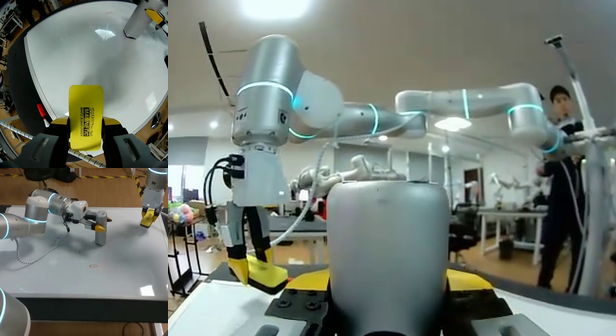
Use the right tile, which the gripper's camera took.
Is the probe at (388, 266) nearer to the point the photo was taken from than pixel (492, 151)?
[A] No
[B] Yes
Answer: B
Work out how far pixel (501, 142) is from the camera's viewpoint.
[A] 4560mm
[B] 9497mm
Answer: A
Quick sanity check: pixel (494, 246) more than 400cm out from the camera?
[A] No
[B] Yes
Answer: A
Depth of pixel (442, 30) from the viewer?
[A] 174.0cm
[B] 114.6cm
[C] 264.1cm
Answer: A
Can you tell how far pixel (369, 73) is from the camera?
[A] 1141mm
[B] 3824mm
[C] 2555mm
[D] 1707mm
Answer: C
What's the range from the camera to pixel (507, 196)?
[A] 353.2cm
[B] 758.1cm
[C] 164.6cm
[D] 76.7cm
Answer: A
